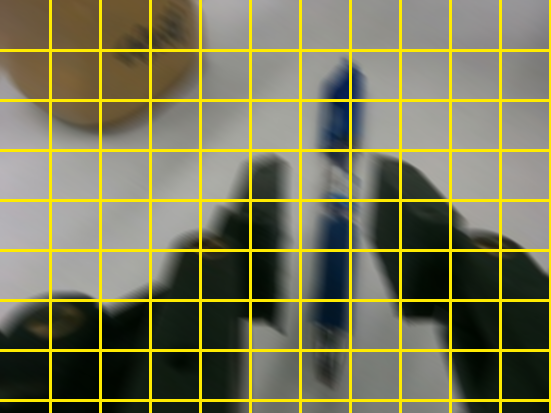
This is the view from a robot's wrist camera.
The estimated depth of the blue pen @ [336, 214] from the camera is 0.133 m.
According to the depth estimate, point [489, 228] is 0.139 m from the camera.
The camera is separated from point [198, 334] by 0.055 m.
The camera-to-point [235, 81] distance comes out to 0.187 m.
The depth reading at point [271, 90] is 0.184 m.
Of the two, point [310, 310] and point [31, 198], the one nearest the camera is point [310, 310].
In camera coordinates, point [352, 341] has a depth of 0.119 m.
